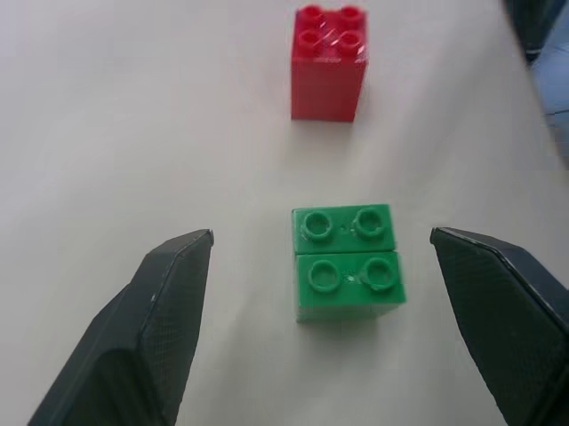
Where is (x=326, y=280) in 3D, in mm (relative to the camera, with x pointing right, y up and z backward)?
(13, -21, -110)

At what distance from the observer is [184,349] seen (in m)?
0.074

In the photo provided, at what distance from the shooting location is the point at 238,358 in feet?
0.421

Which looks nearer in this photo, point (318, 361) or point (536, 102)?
point (318, 361)

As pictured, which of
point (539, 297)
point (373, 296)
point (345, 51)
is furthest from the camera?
point (345, 51)

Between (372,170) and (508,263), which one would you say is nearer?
(508,263)

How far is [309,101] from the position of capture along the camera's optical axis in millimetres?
170

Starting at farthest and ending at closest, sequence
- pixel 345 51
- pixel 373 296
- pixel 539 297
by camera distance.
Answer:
pixel 345 51 > pixel 373 296 > pixel 539 297

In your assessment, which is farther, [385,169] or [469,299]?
[385,169]

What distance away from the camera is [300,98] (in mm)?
169

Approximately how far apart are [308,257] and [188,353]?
50 mm

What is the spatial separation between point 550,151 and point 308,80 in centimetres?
11.9

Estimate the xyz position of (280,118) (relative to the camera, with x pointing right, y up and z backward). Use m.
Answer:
(-0.002, 0.050, -0.183)

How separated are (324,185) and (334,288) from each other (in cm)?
6.6

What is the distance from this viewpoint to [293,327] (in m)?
0.133

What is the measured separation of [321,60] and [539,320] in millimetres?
127

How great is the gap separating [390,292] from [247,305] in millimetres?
57

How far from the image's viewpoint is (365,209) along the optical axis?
11.7cm

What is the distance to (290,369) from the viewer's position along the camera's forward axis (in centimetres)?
12.6

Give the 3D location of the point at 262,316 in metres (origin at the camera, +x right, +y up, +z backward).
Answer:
(-0.008, -0.039, -0.135)

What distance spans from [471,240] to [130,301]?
0.246ft

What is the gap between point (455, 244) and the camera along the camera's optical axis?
89mm

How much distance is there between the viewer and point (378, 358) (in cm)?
12.4
